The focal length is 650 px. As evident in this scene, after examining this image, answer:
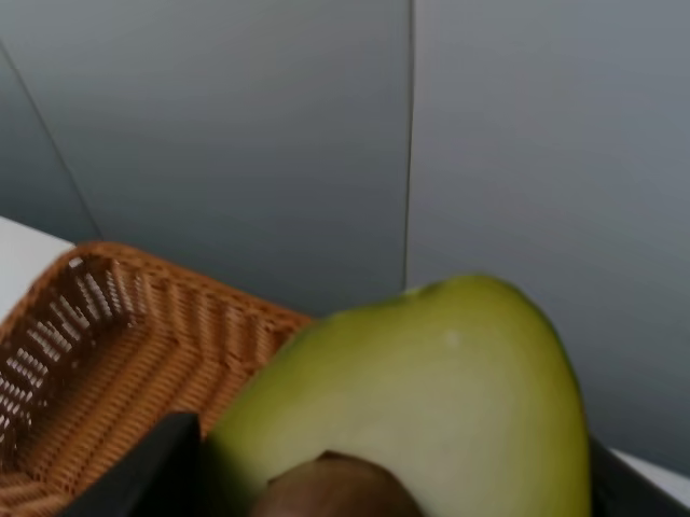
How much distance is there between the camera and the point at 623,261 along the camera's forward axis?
1.616ft

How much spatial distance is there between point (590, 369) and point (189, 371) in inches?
14.19

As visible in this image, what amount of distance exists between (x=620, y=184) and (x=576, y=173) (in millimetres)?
30

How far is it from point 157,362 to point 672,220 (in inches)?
15.08

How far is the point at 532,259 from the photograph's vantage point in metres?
0.53

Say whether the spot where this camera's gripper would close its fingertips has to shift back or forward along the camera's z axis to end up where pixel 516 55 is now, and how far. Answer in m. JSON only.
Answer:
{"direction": "forward", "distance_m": 0.295}

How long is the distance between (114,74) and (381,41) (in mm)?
277

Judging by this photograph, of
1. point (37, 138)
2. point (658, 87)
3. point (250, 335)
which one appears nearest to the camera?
point (658, 87)

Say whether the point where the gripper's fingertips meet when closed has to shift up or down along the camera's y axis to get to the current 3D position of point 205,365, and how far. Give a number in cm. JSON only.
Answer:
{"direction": "down", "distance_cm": 4.6}

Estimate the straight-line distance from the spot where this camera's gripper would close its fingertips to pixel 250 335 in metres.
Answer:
0.36

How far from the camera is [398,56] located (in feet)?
1.50

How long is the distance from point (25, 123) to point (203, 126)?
25.3 centimetres

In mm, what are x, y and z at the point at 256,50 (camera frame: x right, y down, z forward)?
(-67, -165, 506)

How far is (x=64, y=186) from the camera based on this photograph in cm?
79.5

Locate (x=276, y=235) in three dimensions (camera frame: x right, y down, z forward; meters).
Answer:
(-0.070, -0.029, 0.685)

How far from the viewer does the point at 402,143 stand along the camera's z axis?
51.3 cm

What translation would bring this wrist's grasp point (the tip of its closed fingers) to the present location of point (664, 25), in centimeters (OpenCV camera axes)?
(17.3, -16.2, 24.2)

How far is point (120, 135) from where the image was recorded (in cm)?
66.8

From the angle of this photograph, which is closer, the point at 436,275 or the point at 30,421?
the point at 30,421

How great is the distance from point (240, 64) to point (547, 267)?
0.976 feet

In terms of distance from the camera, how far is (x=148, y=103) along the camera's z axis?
24.02 inches

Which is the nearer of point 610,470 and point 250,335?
point 610,470

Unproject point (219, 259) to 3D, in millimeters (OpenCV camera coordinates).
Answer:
(-146, -5, 772)

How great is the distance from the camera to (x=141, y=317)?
1.709 ft

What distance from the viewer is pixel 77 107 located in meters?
0.66

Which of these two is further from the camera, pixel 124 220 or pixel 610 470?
pixel 124 220

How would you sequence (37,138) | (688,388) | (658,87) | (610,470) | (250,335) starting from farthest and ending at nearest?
(37,138)
(688,388)
(250,335)
(658,87)
(610,470)
